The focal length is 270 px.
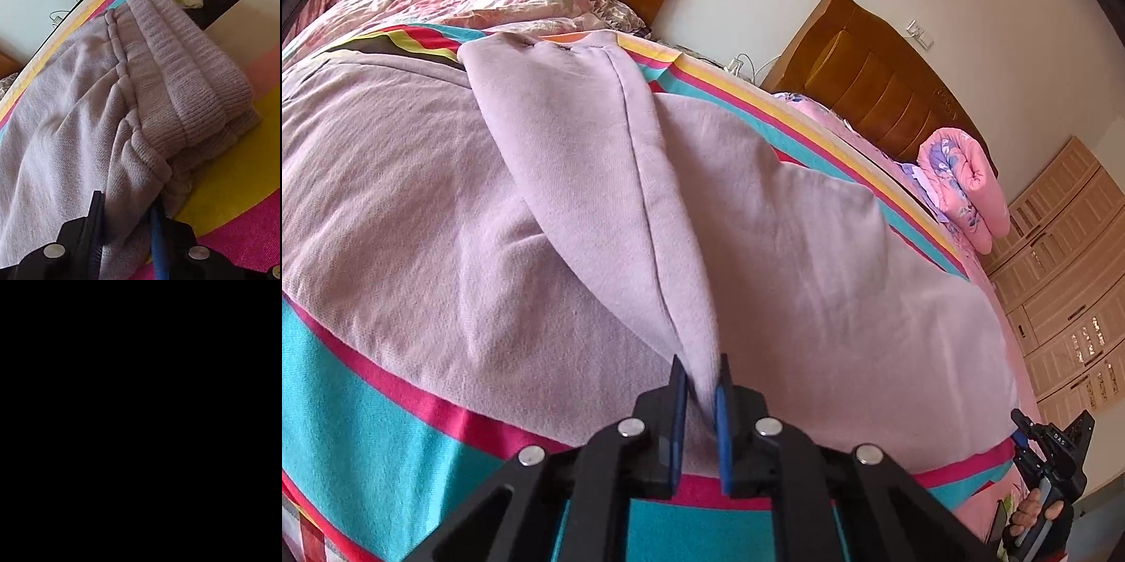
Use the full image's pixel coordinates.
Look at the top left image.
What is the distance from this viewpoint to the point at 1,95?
1.454 metres

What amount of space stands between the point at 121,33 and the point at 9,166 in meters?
0.158

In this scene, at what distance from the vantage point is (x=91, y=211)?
4.17 inches

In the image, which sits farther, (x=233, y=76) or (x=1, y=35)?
(x=1, y=35)

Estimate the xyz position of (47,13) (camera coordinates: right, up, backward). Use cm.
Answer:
(-56.5, 78.5, -148.6)

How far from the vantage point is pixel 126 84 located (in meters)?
0.148

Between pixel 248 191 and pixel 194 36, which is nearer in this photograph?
pixel 248 191

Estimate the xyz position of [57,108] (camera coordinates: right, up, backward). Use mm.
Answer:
(-63, 24, -200)

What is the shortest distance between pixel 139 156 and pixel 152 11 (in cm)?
12.1

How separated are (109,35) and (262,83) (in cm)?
11.7

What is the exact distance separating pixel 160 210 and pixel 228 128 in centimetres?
5.0

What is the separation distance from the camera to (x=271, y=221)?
0.330ft

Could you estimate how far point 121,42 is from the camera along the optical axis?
18.3 centimetres

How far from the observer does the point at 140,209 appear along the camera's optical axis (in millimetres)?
116

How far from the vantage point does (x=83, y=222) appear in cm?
9.9

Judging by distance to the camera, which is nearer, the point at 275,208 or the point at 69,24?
the point at 275,208

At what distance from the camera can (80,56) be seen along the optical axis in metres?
0.203

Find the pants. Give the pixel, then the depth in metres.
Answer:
(72,151), 0.156 metres
